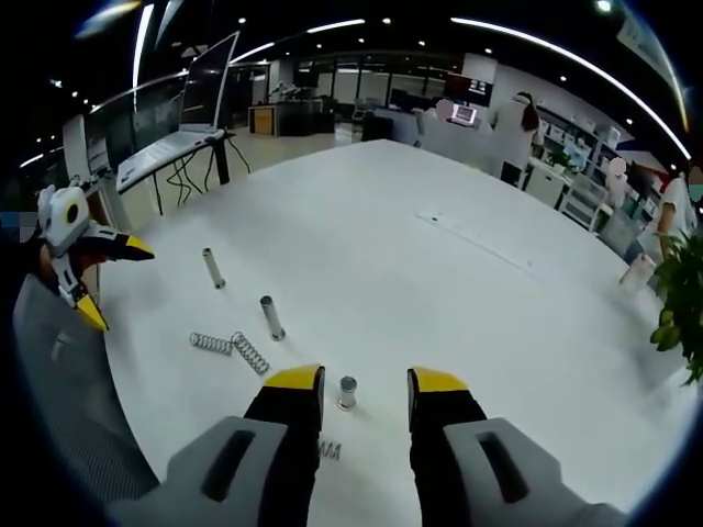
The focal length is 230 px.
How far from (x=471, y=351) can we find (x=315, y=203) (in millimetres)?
381

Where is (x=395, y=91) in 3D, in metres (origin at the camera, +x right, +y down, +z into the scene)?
(0.770, -3.822, 3.923)

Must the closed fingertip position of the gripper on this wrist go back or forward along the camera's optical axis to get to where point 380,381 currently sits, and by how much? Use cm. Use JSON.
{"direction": "forward", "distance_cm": 8.0}

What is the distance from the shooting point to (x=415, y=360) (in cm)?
22.5

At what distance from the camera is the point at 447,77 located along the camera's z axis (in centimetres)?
220.6

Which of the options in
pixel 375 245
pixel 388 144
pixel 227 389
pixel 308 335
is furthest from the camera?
pixel 388 144

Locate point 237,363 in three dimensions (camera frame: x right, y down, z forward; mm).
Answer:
(-125, 97, 200)

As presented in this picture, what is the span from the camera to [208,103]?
1.111 ft

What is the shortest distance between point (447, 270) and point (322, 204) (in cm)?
26.8

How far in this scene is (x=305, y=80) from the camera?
3.727 m

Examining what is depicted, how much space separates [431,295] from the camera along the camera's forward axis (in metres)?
0.294

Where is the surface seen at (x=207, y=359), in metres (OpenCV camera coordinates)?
(-0.163, 0.097, 0.195)

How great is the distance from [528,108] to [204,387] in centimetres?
264.5

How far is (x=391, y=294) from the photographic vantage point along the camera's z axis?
11.42 inches

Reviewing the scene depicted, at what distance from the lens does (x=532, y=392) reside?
7.48 inches

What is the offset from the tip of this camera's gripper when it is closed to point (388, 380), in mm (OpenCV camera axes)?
(23, 47, 82)

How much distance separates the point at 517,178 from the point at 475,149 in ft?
4.690

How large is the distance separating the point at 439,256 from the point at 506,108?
230.8 cm

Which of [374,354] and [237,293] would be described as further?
[237,293]

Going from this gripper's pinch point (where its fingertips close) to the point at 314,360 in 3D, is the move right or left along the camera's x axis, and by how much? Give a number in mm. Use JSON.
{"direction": "left", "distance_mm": 49}

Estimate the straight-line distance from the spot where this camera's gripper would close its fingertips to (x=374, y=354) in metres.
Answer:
0.106

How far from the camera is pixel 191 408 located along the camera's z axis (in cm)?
15.2

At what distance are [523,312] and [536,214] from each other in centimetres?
50.9

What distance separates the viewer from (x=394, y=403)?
189 millimetres

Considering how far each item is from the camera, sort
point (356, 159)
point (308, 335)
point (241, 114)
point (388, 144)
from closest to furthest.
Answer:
1. point (308, 335)
2. point (356, 159)
3. point (388, 144)
4. point (241, 114)

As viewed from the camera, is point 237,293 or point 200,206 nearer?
point 237,293

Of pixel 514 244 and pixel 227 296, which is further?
pixel 514 244
